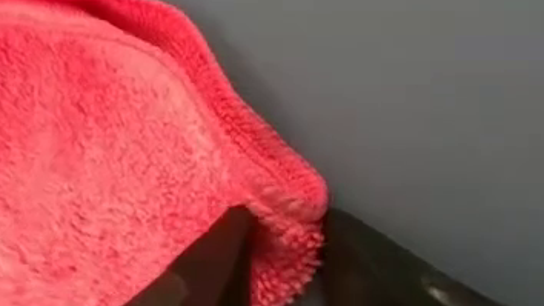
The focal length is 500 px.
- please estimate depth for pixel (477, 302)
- around 6.7 cm
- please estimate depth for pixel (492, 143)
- around 10.6 cm
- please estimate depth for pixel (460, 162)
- around 10.8 cm
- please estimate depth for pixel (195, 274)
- around 7.3 cm
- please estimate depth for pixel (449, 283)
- around 7.2 cm
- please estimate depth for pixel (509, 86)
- around 10.6 cm
